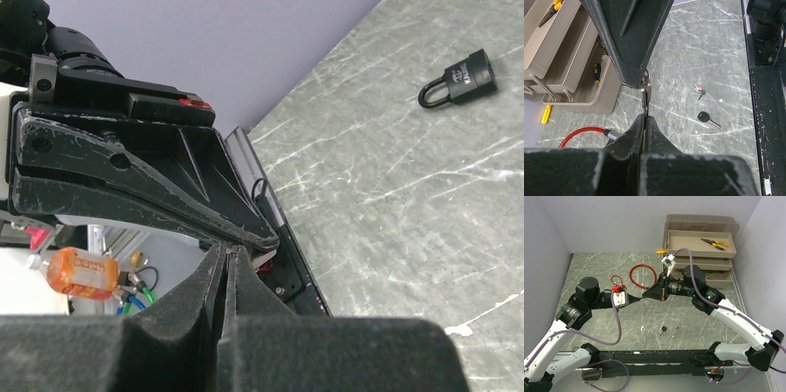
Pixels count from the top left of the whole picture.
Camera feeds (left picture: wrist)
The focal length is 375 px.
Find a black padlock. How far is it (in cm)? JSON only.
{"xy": [460, 79], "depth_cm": 46.1}
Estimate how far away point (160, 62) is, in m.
0.645
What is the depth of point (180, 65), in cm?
65.9
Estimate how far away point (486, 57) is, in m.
0.447
